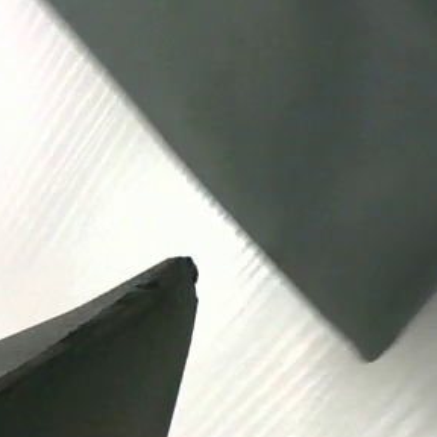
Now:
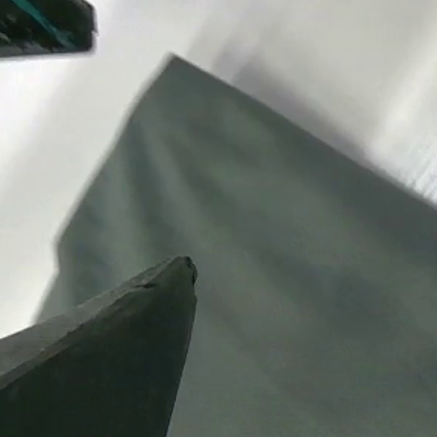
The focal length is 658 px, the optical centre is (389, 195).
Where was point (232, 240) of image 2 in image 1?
out of view
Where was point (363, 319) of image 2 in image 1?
[413, 67]
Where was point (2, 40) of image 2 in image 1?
moved
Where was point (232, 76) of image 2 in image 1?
out of view
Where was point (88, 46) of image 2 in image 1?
moved
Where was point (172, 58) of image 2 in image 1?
out of view
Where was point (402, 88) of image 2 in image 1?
out of view
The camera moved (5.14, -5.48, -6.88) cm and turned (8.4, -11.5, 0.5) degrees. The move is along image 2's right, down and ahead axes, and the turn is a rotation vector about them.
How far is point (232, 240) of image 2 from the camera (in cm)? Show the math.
Match in image 1: out of view, so can't triangulate
Depth by eye ≈ 26.4 cm
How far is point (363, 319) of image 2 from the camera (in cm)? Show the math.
Match in image 1: (413, 67)
Lens distortion: small
Corrected for the turn = (413, 67) rotated by (-8.4, 11.5, -0.5) degrees = (546, 162)
Disparity in x = 546 − 363 = 183 px
Pixels from centre = 546 − 389 = 157 px
Depth = (focal length × move right − pixels from centre × move ahead) ÷ disparity = (658 × 5.14 − 157 × (-6.88)) ÷ 183 = (3382.12 − (-1080.16)) ÷ 183 = 4462.28 ÷ 183 = 24.4 cm
